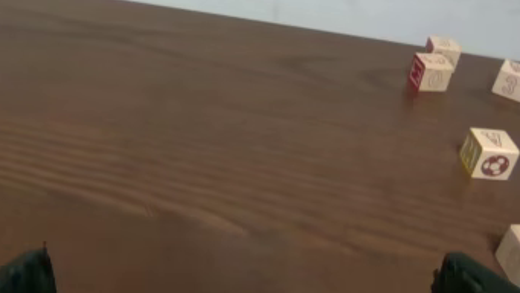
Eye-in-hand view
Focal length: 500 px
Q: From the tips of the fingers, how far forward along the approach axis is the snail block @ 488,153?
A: Approx. 0.252m.
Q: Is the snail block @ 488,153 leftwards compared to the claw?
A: no
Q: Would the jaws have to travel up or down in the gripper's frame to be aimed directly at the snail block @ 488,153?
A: Down.
